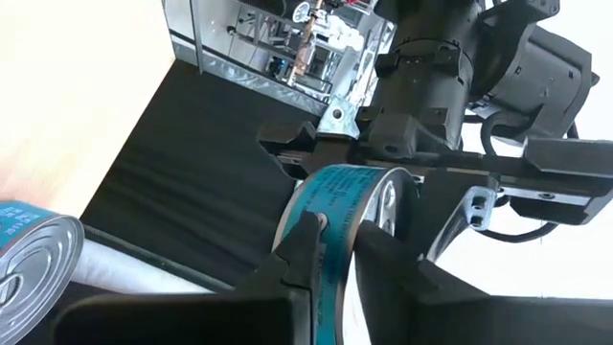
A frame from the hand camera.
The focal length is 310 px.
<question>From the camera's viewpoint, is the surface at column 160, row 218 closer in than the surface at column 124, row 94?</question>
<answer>No.</answer>
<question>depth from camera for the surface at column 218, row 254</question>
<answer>About 1.071 m.</answer>
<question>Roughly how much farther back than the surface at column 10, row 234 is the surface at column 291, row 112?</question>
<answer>About 1.090 m.</answer>
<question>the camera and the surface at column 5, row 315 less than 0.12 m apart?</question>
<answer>No.</answer>
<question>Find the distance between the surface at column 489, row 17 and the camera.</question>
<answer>About 0.201 m.</answer>
